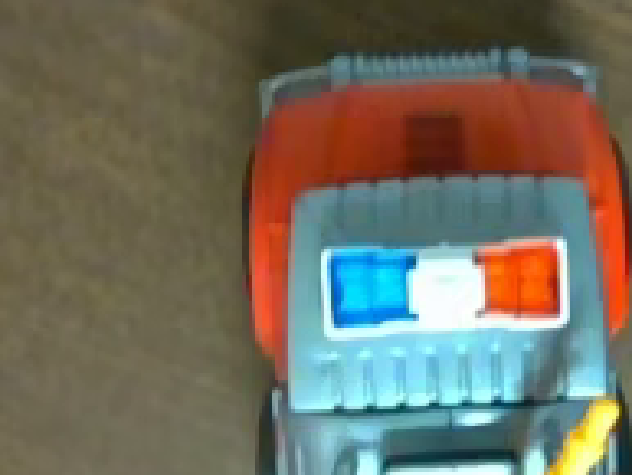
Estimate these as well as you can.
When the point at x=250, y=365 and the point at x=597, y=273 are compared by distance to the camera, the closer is the point at x=597, y=273.
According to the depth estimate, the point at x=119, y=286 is 20.8 cm from the camera.
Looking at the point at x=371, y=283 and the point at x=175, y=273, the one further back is the point at x=175, y=273.
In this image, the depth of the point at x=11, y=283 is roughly 21.0 cm.
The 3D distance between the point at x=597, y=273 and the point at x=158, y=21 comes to 10.7 cm.
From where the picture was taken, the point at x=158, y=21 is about 20.5 cm away.
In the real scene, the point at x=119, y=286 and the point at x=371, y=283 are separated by 8.9 cm, point to point.
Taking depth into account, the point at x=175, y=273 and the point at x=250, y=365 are 2.3 cm apart.
